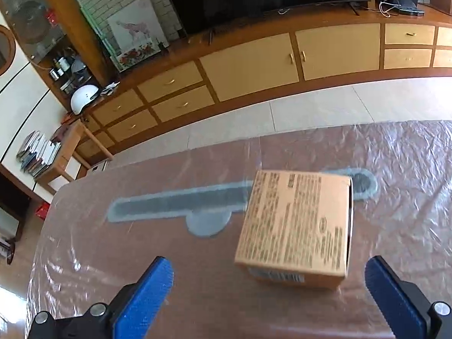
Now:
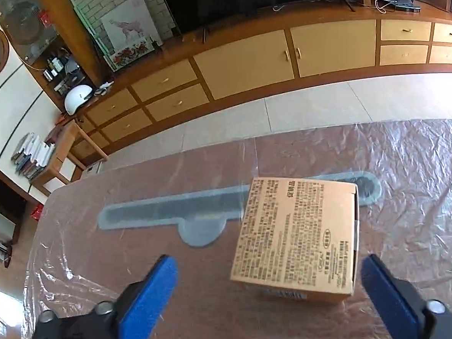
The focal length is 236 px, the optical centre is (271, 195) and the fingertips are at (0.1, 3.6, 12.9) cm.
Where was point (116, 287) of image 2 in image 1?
[123, 278]
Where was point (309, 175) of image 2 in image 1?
[309, 171]
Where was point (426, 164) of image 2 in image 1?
[421, 162]
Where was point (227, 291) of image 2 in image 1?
[231, 277]
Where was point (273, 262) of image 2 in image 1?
[274, 245]
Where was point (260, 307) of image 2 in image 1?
[261, 292]
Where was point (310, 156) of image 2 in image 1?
[311, 155]
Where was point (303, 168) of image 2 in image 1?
[304, 165]
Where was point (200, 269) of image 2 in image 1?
[206, 257]
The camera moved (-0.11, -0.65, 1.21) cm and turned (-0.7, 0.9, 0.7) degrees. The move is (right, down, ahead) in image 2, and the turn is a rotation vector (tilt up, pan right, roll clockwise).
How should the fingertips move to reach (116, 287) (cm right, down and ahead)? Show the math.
Same point in image 1: (123, 278)
Lens distortion: too large to triangulate
Estimated depth ~ 16.1 cm
Right of the camera ~ -13.6 cm
Down from the camera ~ 8.1 cm
From the fingertips = (right, down, depth) - fingertips = (-13.6, 8.1, 16.1) - (0.1, 3.6, 12.9) = (-13.7, 4.5, 3.2) cm
Would closing now pinch that exact spot? no
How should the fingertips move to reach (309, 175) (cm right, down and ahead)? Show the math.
Same point in image 1: (309, 171)
Lens distortion: small
Without the rotation = (309, 171) rotated by (0.7, -0.9, -0.7) degrees = (305, 168)
Disparity in y = 168 - 175 = -7 px, too small to triangulate
Estimated depth ~ 17.7 cm
Right of the camera = (x - centre x) * depth / focal length = (309 - 271) * 17.7 / 236 = 2.9 cm
Down from the camera = (y - centre y) * depth / focal length = (175 - 195) * 17.7 / 236 = -1.5 cm
From the fingertips = (right, down, depth) - fingertips = (2.9, -1.5, 17.7) - (0.1, 3.6, 12.9) = (2.8, -5.1, 4.8) cm
Would closing now pinch that exact spot? no
